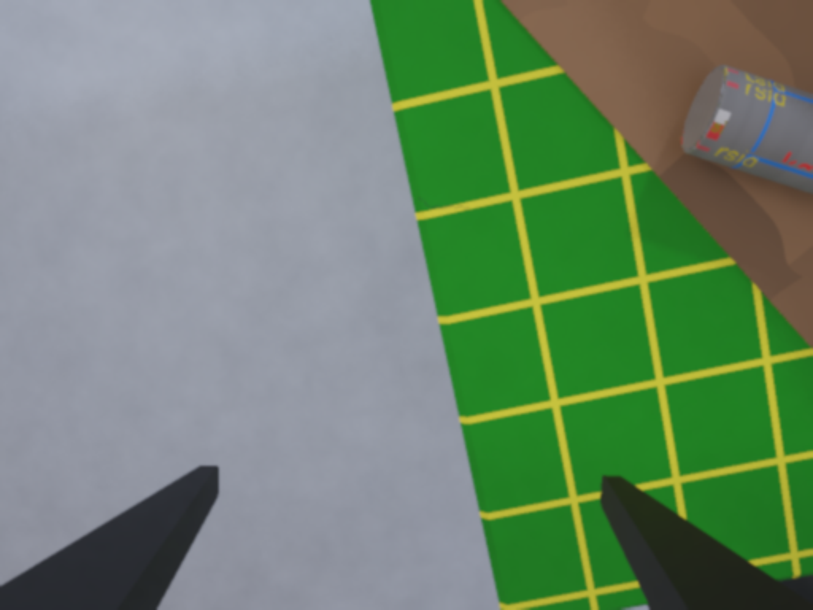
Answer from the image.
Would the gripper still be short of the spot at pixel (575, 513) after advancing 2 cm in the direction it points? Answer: Yes
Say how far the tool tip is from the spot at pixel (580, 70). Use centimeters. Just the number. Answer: 9.3
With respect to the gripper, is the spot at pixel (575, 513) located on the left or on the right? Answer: right
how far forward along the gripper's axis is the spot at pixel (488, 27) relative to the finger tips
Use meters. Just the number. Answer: 0.036
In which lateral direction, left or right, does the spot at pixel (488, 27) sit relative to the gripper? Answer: right
